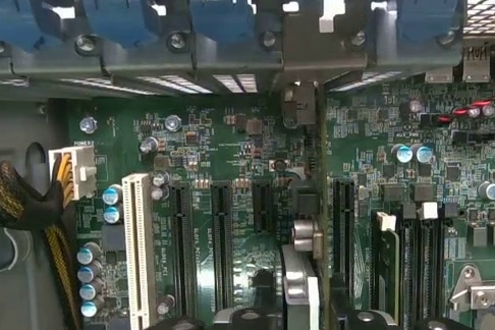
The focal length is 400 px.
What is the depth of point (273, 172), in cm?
20.3
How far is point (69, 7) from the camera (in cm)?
8.4
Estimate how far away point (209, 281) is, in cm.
20.5
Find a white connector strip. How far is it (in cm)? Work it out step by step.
Position in the image: (136, 184)
Edge pixels: (126, 254), (153, 253)
Size in pixels = sqrt((153 - 126)^2 + (254 - 253)^2) = 27 px
True size: about 1.2 cm
Distance from the camera = focal length * true size / size in pixels = 400 * 1.2 / 27 = 17.8 cm
